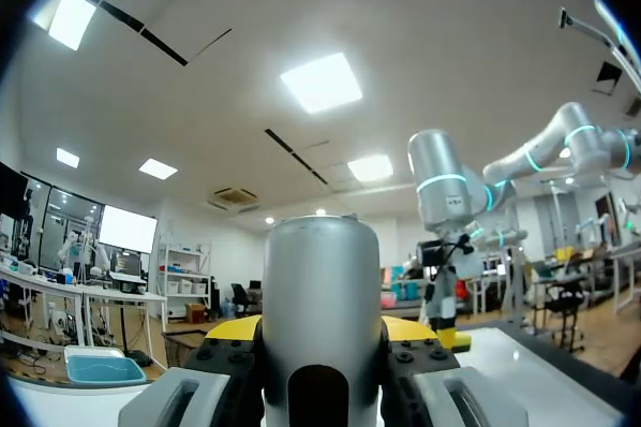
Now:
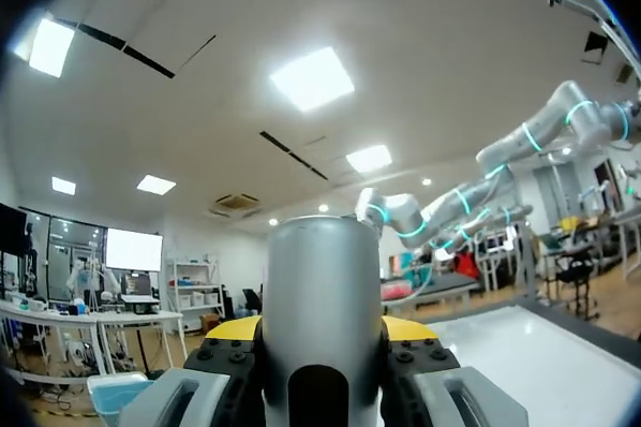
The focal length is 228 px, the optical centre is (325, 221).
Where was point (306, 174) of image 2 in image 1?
[306, 176]
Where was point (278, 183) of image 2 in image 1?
[277, 182]
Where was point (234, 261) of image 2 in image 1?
[226, 254]
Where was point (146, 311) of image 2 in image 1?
[132, 291]
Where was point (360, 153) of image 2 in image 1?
[362, 162]
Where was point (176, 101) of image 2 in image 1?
[186, 89]
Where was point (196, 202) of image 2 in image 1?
[195, 191]
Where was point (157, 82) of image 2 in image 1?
[170, 68]
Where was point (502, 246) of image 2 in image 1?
[494, 270]
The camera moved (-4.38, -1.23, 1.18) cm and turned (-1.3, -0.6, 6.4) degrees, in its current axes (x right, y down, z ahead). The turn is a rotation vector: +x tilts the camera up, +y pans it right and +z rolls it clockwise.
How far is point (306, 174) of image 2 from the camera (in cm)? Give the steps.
Match in image 1: (306, 176)
Lens distortion: small
Without the rotation = (306, 176) rotated by (1.3, 0.6, -6.4) degrees = (303, 173)
Disparity in x = 303 - 306 = -3 px, too small to triangulate
Depth ≈ 365.8 cm
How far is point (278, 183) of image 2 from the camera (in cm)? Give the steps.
Match in image 1: (277, 182)
Lens distortion: small
Without the rotation = (277, 182) rotated by (1.3, 0.6, -6.4) degrees = (275, 182)
Disparity in x = 275 - 278 = -3 px, too small to triangulate
Depth ≈ 384.1 cm
